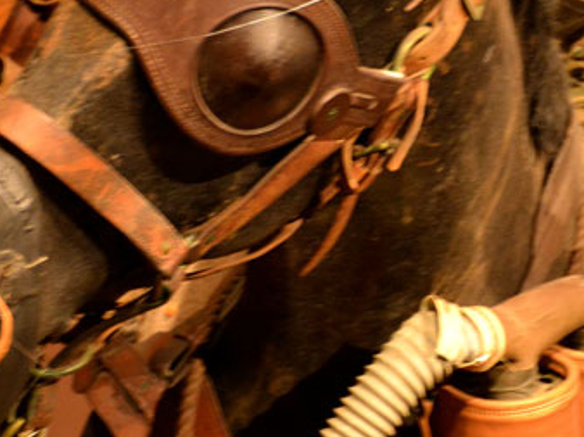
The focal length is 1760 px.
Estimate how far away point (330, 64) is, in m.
1.162
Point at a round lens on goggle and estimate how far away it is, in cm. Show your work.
Pixel: (258, 68)
Edge pixels: (211, 111), (306, 23)
Size in pixels = √((306 − 211)² + (111 − 23)²) = 129 px
Real size ≈ 8.4 cm
Distance from the camera = focal length × real size ÷ size in pixels = 1760 × 8.4 ÷ 129 = 114.6 cm
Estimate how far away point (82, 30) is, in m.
1.124
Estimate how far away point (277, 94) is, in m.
1.150
